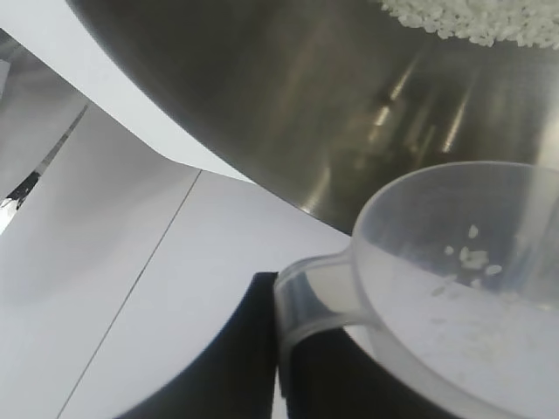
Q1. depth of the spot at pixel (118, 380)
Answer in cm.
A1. 63.9

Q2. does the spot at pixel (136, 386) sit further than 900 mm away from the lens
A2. no

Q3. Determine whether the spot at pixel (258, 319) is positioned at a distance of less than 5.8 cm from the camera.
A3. no

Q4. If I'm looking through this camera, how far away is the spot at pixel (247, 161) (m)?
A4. 0.183

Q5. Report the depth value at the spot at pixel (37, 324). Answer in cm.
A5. 71.9

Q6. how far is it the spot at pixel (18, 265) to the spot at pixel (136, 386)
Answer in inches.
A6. 12.9

